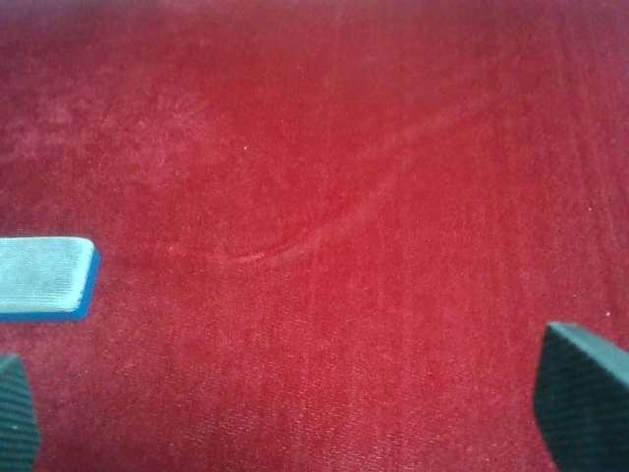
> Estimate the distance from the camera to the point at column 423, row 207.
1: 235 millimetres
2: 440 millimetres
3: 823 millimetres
2: 440 millimetres
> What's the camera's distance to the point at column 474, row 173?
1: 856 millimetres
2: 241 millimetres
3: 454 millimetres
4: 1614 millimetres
3: 454 millimetres
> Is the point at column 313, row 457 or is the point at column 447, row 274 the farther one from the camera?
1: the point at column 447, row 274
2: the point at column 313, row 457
1: the point at column 447, row 274
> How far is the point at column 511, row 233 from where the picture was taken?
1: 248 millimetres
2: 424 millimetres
2: 424 millimetres
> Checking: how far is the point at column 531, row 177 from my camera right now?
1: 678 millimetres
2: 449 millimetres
2: 449 millimetres
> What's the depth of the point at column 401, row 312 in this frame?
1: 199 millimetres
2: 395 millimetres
2: 395 millimetres
